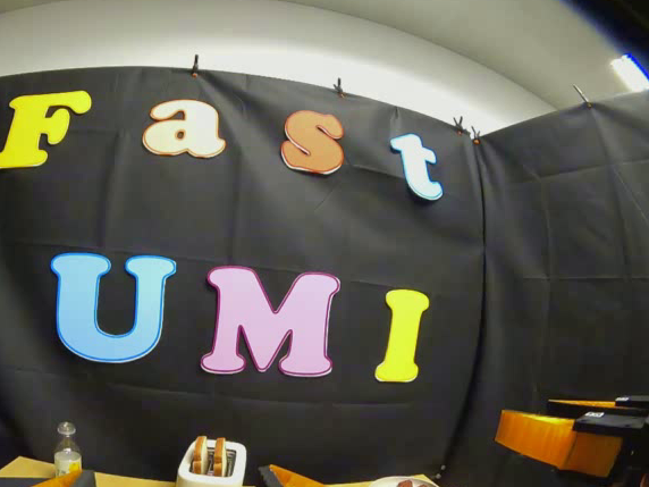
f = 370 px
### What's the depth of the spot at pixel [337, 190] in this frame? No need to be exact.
The camera is 1083 millimeters from the spot at pixel [337, 190].

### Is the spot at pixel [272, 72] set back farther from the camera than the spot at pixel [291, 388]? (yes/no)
Yes.

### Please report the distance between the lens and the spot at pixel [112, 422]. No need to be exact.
Roughly 720 millimeters.

